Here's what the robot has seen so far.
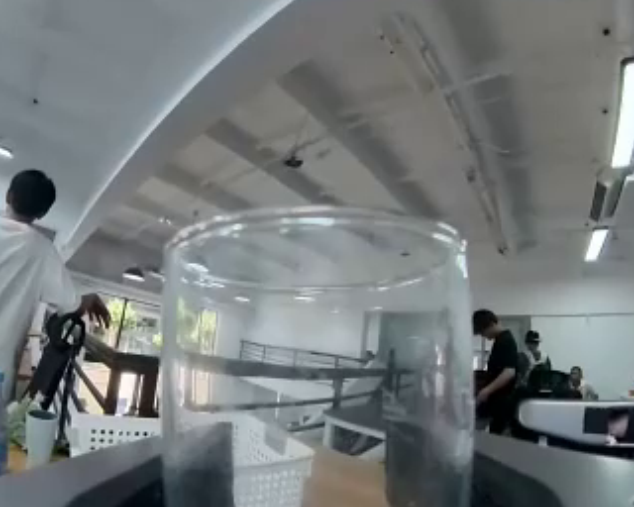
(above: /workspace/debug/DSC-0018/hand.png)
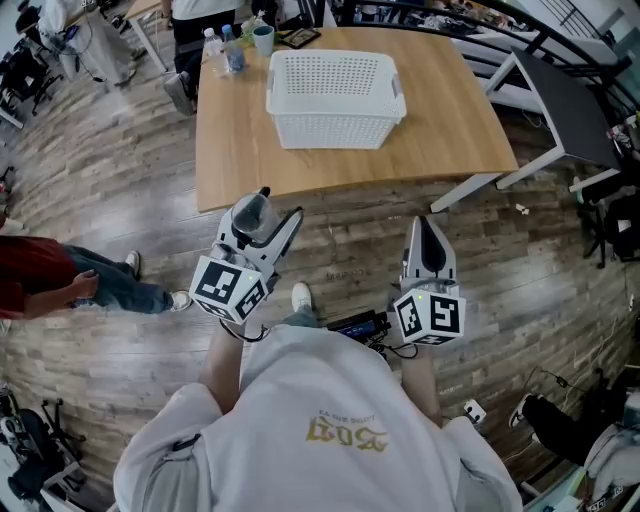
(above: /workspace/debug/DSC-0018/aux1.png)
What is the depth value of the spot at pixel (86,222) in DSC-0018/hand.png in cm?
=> approx. 293 cm
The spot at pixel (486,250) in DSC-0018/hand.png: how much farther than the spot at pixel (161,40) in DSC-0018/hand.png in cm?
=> approx. 336 cm
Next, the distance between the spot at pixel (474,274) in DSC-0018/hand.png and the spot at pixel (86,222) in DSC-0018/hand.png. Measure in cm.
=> approx. 659 cm
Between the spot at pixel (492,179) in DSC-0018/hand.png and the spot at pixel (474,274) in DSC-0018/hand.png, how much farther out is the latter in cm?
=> approx. 226 cm
